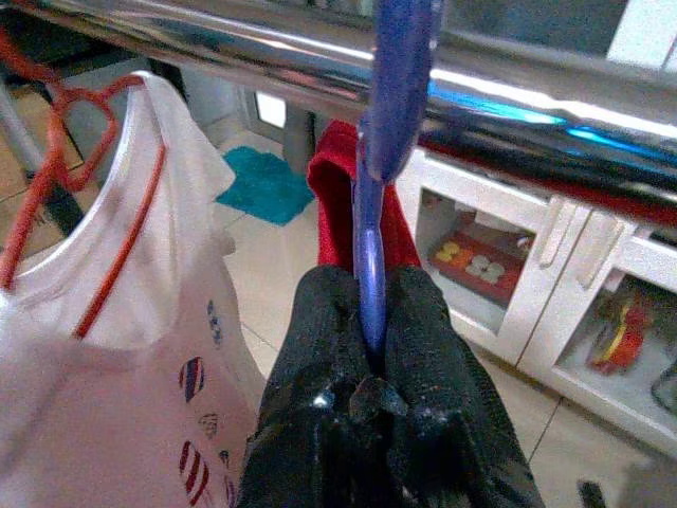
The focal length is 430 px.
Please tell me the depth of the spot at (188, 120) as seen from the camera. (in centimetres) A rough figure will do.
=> 39 centimetres
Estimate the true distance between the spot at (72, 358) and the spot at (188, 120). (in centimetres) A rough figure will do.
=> 23 centimetres
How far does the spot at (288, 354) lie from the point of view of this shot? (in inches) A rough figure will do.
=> 3 inches
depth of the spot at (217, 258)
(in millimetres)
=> 475 millimetres
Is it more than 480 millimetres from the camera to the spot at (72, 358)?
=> no
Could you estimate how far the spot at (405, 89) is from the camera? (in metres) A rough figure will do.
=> 0.06 metres
